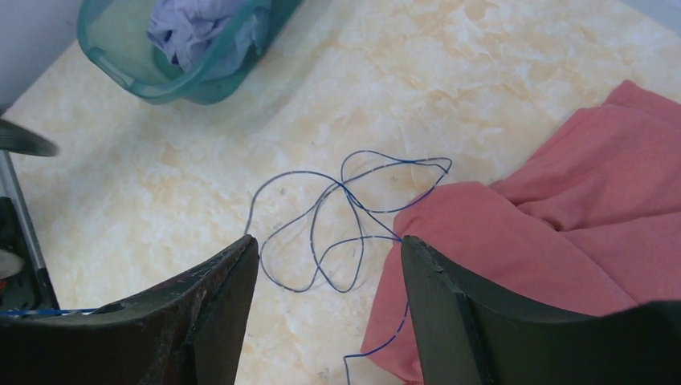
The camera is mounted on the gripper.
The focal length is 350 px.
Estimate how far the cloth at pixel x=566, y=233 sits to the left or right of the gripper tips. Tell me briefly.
I'd say 16.8 cm right.
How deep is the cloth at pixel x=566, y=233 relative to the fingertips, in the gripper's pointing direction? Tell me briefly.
Looks like 5.9 cm.
